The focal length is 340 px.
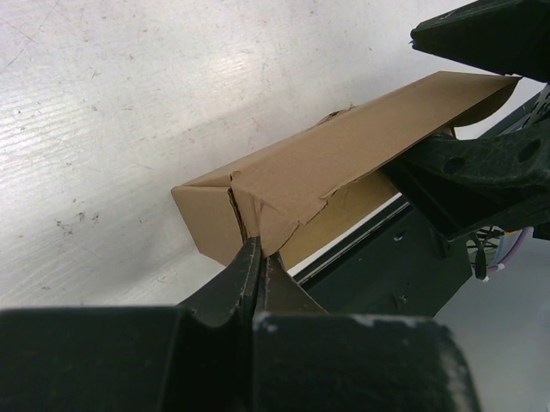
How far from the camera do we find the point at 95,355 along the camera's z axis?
3.0cm

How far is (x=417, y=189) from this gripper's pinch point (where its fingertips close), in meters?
0.10

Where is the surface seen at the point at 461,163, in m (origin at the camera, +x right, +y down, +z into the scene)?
(0.085, -0.021, 0.152)

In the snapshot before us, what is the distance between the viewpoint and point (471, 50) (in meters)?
0.21

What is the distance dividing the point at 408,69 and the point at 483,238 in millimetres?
238

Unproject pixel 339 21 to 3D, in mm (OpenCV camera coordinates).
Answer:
(59, -167, 297)

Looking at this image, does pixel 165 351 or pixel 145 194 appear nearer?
pixel 165 351

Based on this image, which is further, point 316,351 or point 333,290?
point 333,290

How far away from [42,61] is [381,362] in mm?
228

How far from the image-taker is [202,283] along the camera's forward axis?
0.24m

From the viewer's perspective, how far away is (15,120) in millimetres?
180

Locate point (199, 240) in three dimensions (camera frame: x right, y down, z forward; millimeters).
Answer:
(-47, 20, 217)

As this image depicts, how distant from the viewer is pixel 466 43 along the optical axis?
0.687ft

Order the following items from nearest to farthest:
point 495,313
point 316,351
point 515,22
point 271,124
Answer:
point 316,351
point 515,22
point 271,124
point 495,313

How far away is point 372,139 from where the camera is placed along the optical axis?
16.7 centimetres

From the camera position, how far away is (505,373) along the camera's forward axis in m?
0.51

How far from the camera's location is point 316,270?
0.30 metres

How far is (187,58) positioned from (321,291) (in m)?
0.22

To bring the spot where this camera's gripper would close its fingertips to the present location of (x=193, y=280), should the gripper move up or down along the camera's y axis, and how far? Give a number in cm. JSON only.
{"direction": "down", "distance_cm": 3.3}

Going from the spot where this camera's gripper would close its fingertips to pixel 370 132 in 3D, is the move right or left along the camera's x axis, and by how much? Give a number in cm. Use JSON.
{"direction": "right", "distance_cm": 5.5}

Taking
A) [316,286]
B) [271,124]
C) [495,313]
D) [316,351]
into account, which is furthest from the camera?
[495,313]

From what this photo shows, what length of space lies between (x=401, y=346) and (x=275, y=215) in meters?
0.10

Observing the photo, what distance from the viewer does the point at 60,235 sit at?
19.4 cm

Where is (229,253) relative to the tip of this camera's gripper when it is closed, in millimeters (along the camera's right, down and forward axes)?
(-18, 6, 29)

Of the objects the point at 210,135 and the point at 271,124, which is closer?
the point at 210,135

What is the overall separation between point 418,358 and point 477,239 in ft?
1.50

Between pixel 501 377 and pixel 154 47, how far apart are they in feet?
2.03
